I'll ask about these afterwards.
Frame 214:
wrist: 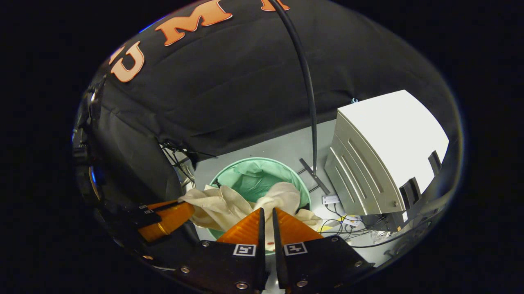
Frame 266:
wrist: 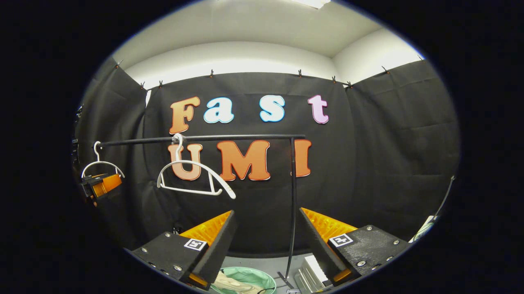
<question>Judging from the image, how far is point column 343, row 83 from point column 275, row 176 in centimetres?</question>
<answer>136.1</answer>
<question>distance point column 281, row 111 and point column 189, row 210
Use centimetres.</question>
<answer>123.2</answer>
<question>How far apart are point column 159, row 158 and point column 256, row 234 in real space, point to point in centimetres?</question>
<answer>112.5</answer>
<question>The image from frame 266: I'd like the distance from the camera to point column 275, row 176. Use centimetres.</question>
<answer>92.5</answer>
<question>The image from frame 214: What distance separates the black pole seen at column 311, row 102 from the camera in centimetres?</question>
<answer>37.3</answer>
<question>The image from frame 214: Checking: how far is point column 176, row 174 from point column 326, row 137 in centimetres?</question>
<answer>133.7</answer>
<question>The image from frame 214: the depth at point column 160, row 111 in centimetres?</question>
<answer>63.1</answer>
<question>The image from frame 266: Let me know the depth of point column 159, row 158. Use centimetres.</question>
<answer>87.3</answer>
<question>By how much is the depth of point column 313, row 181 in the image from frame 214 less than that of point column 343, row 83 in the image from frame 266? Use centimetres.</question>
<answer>31.9</answer>
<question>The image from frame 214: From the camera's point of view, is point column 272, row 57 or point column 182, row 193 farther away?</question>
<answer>point column 182, row 193</answer>
